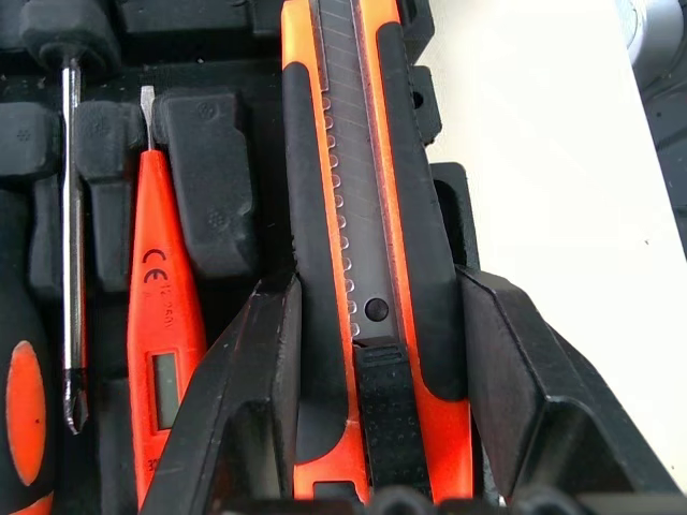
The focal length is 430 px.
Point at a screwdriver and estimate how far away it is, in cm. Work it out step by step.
Location: (165, 337)
Opposite edges: (130, 296), (196, 296)
Size in pixels = 196 - 130 = 66 px
Real size ~ 1.4 cm
Depth = focal length * real size / size in pixels = 430 * 1.4 / 66 = 9.1 cm
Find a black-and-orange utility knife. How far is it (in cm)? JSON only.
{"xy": [384, 413], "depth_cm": 8.7}
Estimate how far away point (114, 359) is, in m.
0.101
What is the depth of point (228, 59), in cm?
12.3
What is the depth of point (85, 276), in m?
0.101
